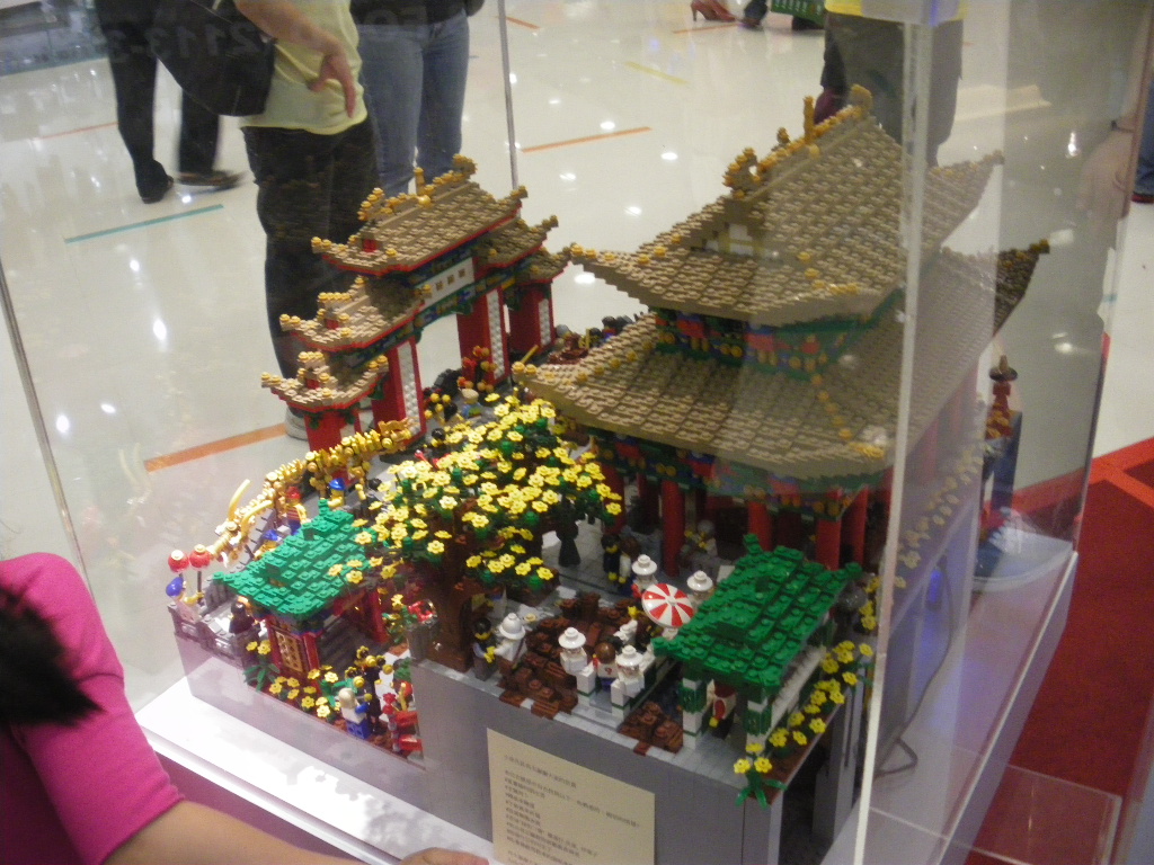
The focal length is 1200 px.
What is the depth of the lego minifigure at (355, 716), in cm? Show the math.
Edges: (344, 686), (366, 739)
Physical span ≈ 4.2 cm
Span in the image = √((366 − 344)² + (739 − 686)²) = 57 px
Distance from the camera = focal length × physical span ÷ span in the image = 1200 × 4.2 ÷ 57 = 88.4 cm
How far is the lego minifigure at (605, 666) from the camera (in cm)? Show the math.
Edges: (604, 639), (604, 688)
Physical span ≈ 3.0 cm
Span in the image = 688 − 639 = 49 px
Distance from the camera = focal length × physical span ÷ span in the image = 1200 × 3.0 ÷ 49 = 73.5 cm
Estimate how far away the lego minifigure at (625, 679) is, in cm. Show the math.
Edges: (632, 645), (620, 707)
Physical span ≈ 3.7 cm
Span in the image = √((632 − 620)² + (707 − 645)²) = 63 px
Distance from the camera = focal length × physical span ÷ span in the image = 1200 × 3.7 ÷ 63 = 70.5 cm
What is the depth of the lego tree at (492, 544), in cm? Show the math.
Edges: (436, 658), (617, 494)
Physical span ≈ 15.8 cm
Span in the image = √((617 − 436)² + (658 − 494)²) = 244 px
Distance from the camera = focal length × physical span ÷ span in the image = 1200 × 15.8 ÷ 244 = 77.7 cm
